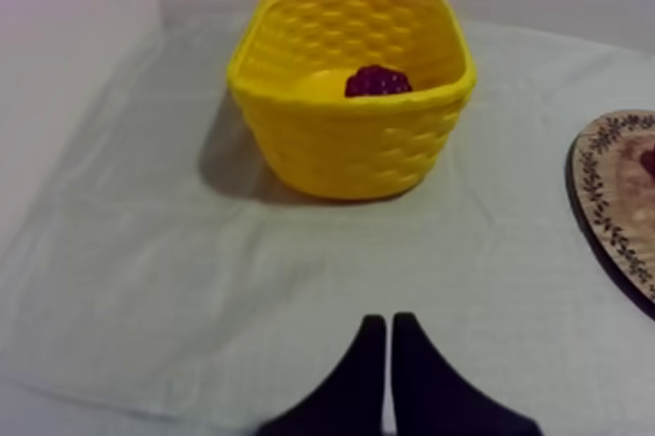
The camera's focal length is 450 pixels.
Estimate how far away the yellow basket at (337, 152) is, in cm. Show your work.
True size ≈ 17.1 cm
Edges: (235, 100), (468, 100)
Size in the image = 468 − 235 = 233 px
Depth = focal length × true size ÷ size in the image = 450 × 17.1 ÷ 233 = 33.0 cm
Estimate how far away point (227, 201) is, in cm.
38.6
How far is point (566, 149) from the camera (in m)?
0.44
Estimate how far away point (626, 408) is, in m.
0.26
